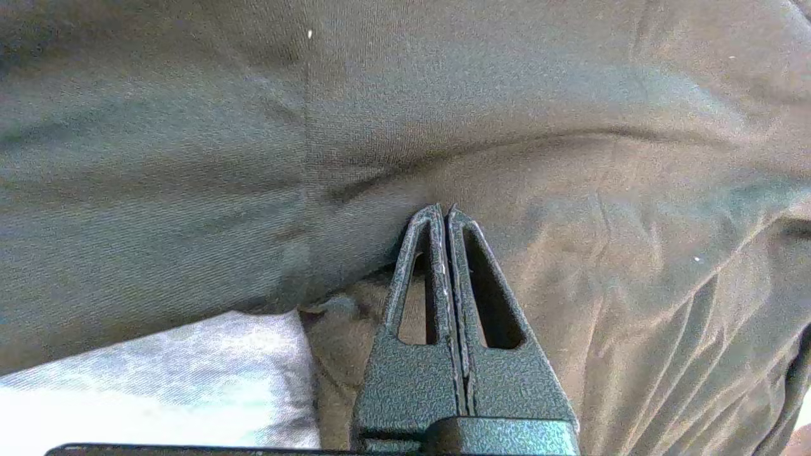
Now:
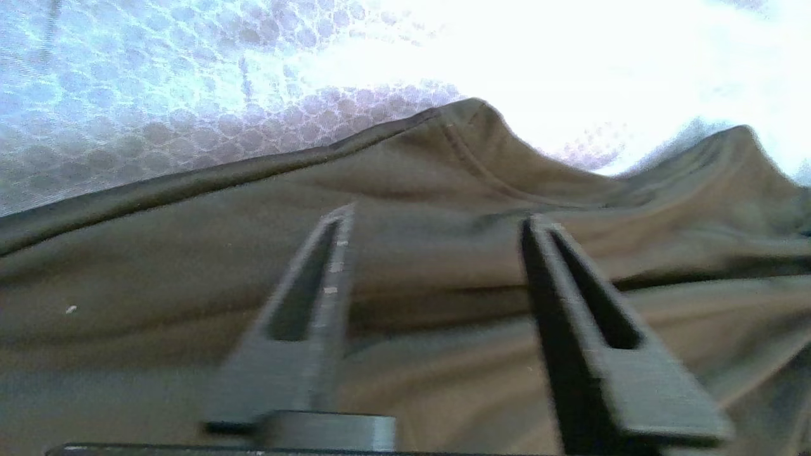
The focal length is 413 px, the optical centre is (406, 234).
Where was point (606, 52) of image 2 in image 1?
out of view
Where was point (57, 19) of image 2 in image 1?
out of view
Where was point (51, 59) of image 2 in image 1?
out of view
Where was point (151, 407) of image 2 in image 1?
out of view
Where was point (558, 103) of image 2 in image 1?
out of view
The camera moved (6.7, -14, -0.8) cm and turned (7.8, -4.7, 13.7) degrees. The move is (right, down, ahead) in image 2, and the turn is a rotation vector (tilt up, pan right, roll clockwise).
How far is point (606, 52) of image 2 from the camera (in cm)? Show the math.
Same point in image 1: out of view, so can't triangulate
Depth by eye ≈ 23.5 cm
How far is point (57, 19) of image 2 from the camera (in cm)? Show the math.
Same point in image 1: out of view, so can't triangulate
Depth by eye ≈ 11.5 cm
